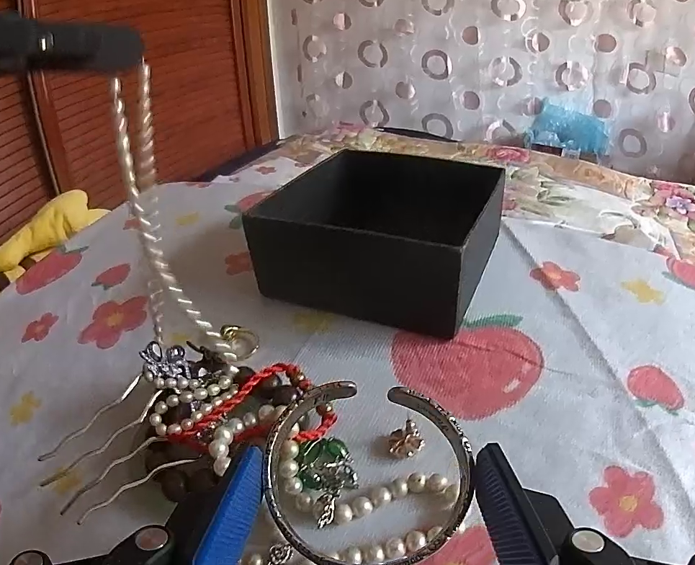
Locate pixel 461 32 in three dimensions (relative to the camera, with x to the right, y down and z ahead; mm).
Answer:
(494, -1160, 1758)

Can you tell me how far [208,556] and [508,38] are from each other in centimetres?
212.6

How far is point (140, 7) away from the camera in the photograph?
2.839 ft

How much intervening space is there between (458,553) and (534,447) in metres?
0.060

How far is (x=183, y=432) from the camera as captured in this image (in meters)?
0.165

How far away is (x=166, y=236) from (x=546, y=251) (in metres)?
0.315

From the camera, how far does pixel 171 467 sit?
16.3 centimetres

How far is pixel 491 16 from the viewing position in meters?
1.661

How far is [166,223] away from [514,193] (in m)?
0.936

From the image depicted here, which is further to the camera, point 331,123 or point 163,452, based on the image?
point 331,123

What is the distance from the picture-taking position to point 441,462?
6.66 inches

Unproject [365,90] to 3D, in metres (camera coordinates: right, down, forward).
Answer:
(0.081, -0.977, 2.105)

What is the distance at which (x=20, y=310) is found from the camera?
0.303 m

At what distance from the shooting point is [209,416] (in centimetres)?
17.4

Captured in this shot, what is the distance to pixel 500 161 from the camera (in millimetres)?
1267

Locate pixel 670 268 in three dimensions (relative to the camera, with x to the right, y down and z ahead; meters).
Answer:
(0.248, -0.020, 0.278)

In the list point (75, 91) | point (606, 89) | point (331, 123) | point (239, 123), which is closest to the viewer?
point (75, 91)

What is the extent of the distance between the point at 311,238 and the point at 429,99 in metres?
2.008

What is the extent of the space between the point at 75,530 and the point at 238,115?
1.367 m

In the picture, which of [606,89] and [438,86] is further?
[438,86]

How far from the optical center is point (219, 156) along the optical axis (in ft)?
4.223

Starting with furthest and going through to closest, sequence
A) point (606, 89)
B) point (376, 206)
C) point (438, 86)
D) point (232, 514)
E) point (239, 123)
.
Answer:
1. point (438, 86)
2. point (606, 89)
3. point (239, 123)
4. point (376, 206)
5. point (232, 514)

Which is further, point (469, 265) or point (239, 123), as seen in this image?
point (239, 123)
